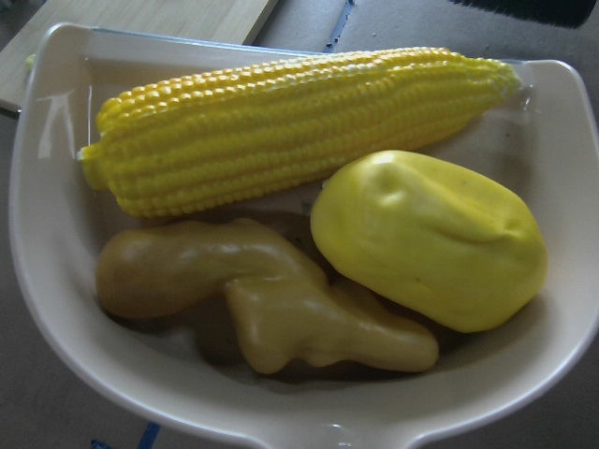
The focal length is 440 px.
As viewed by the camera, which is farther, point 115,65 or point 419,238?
point 115,65

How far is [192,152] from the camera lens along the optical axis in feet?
0.529

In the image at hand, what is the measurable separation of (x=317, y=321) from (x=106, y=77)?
14.6 centimetres

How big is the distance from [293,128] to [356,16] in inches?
15.93

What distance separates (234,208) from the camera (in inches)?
7.79

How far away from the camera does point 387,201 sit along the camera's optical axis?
0.147 m

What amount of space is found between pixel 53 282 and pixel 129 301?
27 millimetres

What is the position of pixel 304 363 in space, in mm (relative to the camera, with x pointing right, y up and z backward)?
(2, -54, -172)

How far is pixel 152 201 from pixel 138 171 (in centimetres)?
1.2

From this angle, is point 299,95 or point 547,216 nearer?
point 299,95

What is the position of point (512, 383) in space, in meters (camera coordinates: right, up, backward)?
(0.071, -0.052, -0.146)

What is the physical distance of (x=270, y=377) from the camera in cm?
17.0

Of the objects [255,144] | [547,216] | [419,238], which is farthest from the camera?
[547,216]

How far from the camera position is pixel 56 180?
174 millimetres

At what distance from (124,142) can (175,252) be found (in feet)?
0.144

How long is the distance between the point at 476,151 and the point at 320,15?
1.201 ft

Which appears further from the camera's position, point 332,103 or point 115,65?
point 115,65

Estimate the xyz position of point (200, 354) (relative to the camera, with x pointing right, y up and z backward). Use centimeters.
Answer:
(-4.0, -5.2, -17.6)

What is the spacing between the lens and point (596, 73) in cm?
47.3

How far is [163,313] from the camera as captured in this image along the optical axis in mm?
164

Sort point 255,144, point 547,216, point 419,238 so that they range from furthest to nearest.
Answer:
point 547,216 > point 255,144 > point 419,238

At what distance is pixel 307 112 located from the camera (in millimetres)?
167

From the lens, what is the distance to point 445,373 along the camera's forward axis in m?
0.162
